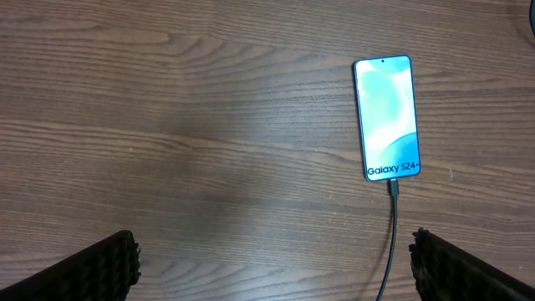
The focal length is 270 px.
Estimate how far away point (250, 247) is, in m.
0.355
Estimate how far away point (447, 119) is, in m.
0.364
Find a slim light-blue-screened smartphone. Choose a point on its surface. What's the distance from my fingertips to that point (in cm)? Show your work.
Where the fingertips would meet: at (265, 247), depth ≈ 9.5 cm
Slim light-blue-screened smartphone: at (383, 73), depth ≈ 34.4 cm
Ahead = object depth - fingertip depth = 34.4 - 9.5 = 24.9 cm
Right of the fingertips ≈ 14.8 cm
Down from the fingertips ≈ -13.2 cm
Total distance = √(ahead² + right² + down²) = √(24.9² + 14.8² + (-13.2)²) = 31.8 cm
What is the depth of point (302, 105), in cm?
34.8
